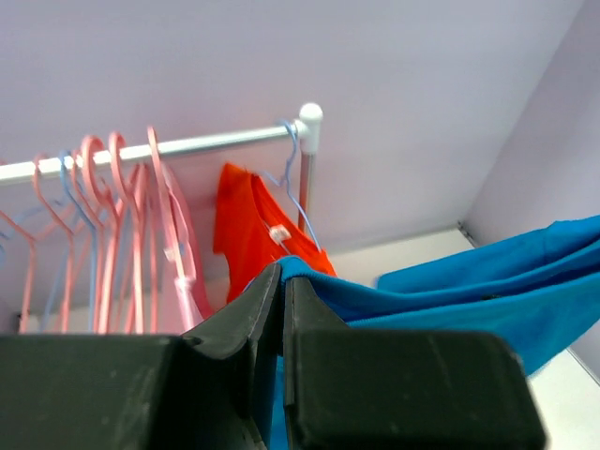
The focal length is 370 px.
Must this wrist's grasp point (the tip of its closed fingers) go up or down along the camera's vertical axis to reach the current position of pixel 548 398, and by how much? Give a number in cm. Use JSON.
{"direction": "down", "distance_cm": 32.7}

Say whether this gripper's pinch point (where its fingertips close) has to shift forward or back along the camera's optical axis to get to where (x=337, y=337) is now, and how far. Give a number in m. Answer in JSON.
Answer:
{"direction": "back", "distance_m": 0.115}

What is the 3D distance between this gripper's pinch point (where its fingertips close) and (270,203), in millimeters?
453

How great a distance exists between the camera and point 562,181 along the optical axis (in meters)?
0.806

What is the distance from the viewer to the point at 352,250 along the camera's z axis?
99.8 cm

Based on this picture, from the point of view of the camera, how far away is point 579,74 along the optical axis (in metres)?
0.735

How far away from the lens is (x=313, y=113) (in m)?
0.466

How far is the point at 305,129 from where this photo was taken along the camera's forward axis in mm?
474

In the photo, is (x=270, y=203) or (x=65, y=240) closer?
(x=270, y=203)

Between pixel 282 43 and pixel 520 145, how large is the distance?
65.1 cm

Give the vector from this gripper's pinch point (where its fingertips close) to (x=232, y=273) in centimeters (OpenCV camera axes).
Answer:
(-12.9, 7.2, 61.9)

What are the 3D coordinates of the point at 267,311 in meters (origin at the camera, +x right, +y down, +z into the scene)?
(-0.007, 0.021, 0.095)

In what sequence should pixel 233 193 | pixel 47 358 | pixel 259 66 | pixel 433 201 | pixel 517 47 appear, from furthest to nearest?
pixel 433 201, pixel 517 47, pixel 233 193, pixel 259 66, pixel 47 358

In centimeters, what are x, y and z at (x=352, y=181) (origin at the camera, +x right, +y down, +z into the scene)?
(13.3, -11.5, 86.0)

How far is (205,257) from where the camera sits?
85.8 cm

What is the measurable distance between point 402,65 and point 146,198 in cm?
52.1

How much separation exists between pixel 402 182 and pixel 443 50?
1.036 ft

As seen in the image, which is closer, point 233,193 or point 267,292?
point 267,292

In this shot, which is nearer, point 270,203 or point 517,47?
point 270,203

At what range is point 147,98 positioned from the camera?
0.580 m

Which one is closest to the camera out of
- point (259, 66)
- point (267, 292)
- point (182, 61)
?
point (267, 292)

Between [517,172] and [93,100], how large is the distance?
0.936 meters

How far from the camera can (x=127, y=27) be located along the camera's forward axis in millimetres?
503

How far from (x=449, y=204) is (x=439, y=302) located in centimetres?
94.1

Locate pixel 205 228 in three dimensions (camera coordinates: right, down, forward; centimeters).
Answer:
(-19.7, -0.5, 79.9)

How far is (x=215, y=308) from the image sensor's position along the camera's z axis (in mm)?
826

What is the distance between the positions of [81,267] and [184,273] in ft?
1.486
